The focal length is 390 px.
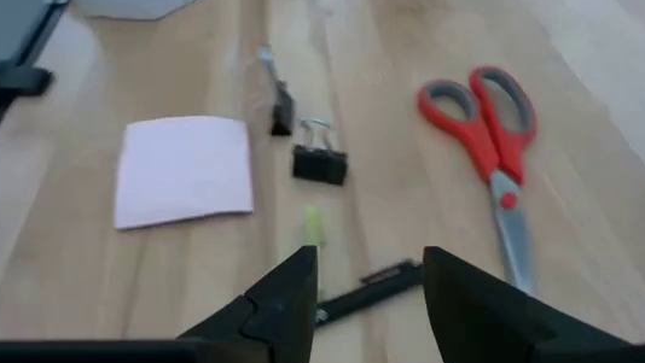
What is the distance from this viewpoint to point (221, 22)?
0.345m

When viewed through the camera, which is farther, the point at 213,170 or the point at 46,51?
the point at 46,51

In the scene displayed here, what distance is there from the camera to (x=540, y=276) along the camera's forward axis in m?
0.195

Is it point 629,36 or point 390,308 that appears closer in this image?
point 390,308

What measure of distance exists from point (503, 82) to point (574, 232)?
121mm

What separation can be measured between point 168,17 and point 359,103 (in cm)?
19.7

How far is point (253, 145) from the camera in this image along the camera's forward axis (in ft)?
0.831

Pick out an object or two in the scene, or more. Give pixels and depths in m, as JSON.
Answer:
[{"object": "green eraser", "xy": [311, 227], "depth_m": 0.210}, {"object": "black pen", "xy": [365, 286], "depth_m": 0.187}]

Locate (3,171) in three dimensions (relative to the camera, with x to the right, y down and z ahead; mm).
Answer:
(-195, -6, 241)

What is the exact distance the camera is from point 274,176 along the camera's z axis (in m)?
0.237

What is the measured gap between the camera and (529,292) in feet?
0.618

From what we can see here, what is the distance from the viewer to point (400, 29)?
336 millimetres

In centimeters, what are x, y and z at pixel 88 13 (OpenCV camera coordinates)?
(-20.4, -14.6, 34.7)

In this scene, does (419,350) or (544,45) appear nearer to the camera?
(419,350)

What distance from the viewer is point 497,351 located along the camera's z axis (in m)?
0.065

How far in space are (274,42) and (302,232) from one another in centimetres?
18.3

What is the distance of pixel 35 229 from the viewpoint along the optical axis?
21.5cm

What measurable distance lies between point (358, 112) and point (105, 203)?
16.8cm
